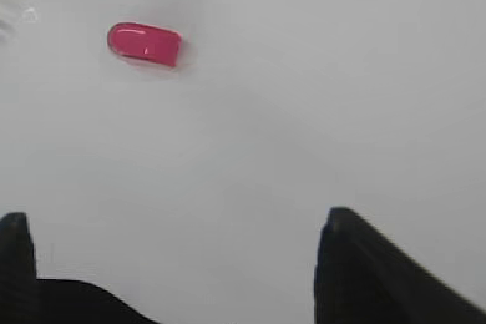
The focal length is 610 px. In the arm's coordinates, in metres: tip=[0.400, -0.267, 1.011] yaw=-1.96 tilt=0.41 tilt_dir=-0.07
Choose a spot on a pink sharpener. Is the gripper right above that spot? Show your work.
Pink sharpener: pixel (146, 42)
Where the gripper would land: (219, 131)
Error right in the picture: about -0.038 m
Error up in the picture: about 0.049 m
Picture right, in the arm's axes = (cos(yaw), sin(yaw)) = (cos(-1.96), sin(-1.96)) = (-0.379, -0.925)
Picture up, in the arm's axes = (-sin(yaw), cos(yaw)) = (0.925, -0.379)
Move = error right * picture right + error up * picture up = -0.038 * (-0.379, -0.925) + 0.049 * (0.925, -0.379) = (0.060, 0.017) m
Goal = tip + move = (0.400, -0.267) + (0.060, 0.017) = (0.460, -0.250) m
Length of the move = sqrt(0.060^2 + 0.017^2) = 0.062 m
Lined up (within 0.02 m)? 0.062 >= 0.02, so no
